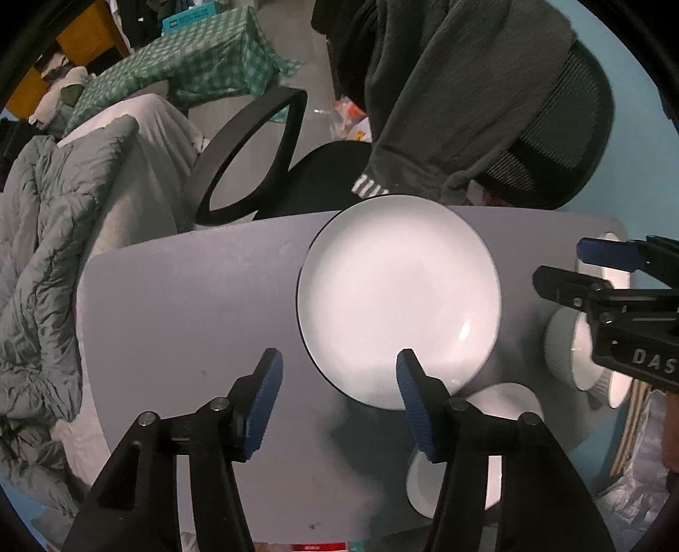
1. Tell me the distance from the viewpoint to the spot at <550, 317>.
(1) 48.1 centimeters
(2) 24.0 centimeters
2
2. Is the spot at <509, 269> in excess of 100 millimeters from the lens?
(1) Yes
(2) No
1
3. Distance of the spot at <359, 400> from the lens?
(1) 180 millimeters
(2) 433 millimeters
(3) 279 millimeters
1
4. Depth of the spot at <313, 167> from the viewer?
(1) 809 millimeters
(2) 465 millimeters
2
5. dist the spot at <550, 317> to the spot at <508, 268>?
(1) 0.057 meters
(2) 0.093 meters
2
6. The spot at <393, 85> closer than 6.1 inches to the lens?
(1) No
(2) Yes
1
